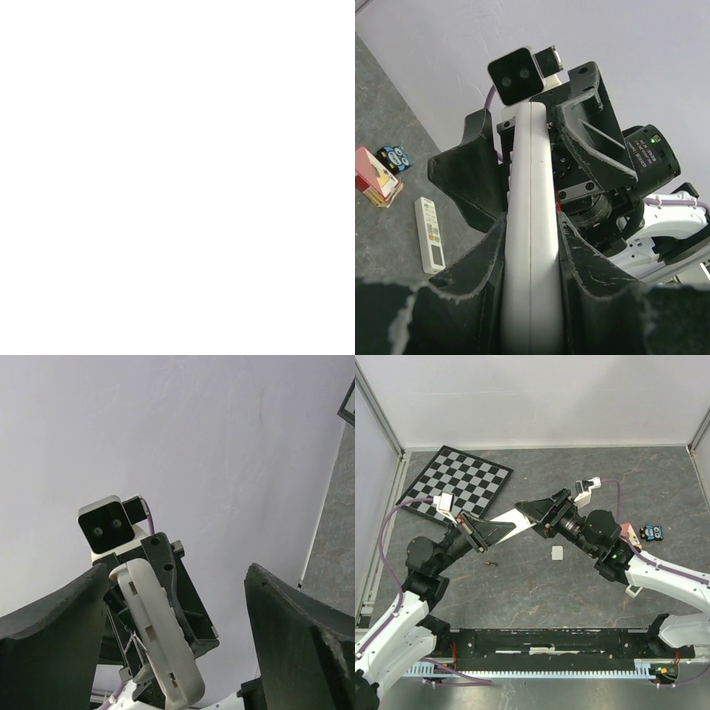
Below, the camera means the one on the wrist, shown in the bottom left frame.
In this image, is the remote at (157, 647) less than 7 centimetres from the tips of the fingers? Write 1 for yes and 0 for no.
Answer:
1
